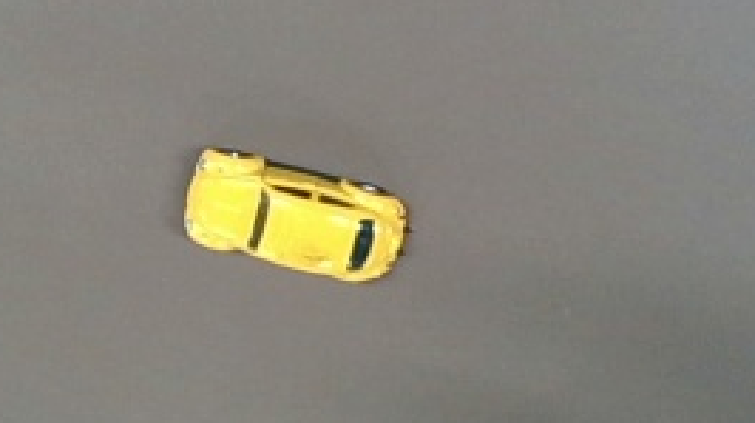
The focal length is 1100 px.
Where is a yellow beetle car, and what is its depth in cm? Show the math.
Pixel: (279, 214)
Opposite edges: (188, 190), (404, 243)
Apparent size = sqrt((404 - 188)^2 + (243 - 190)^2) = 222 px
Real size ≈ 10.6 cm
Depth = focal length * real size / apparent size = 1100 * 10.6 / 222 = 52.5 cm
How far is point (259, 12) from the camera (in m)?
0.540
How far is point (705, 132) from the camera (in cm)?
53.0
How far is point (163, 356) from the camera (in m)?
0.570
